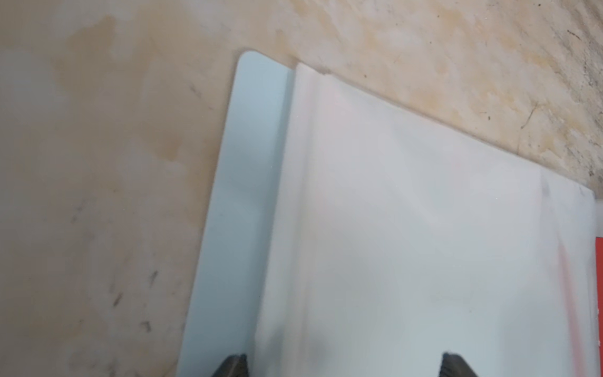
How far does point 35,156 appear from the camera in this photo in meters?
0.093

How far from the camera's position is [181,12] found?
0.114m

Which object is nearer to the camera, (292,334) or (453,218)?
(292,334)

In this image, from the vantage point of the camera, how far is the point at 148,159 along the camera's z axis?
103 millimetres

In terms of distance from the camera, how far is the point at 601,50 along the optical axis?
10.68 inches

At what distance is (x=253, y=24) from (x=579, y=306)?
0.213 meters

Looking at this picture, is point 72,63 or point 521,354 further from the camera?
point 521,354

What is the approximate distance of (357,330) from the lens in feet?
0.395

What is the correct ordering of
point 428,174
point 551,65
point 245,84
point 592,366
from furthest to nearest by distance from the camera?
1. point 551,65
2. point 592,366
3. point 428,174
4. point 245,84

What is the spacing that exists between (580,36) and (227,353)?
32.5 centimetres

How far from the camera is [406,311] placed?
129 mm

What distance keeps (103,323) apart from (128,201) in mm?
28

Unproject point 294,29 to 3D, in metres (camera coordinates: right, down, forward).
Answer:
(-0.002, -0.055, 0.131)

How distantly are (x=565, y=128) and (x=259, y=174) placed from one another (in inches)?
8.67

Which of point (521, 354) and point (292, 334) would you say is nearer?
point (292, 334)

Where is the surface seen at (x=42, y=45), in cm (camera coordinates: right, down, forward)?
(-6.4, -3.4, 9.7)

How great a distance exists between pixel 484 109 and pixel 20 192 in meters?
0.188

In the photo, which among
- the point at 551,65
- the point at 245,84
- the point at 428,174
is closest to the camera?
the point at 245,84

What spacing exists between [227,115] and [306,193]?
0.034 metres

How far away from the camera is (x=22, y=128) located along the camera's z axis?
0.093 meters

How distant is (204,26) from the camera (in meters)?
0.116

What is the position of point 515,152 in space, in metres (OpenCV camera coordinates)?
(0.121, -0.019, 0.185)

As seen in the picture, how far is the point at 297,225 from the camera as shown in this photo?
0.118 metres
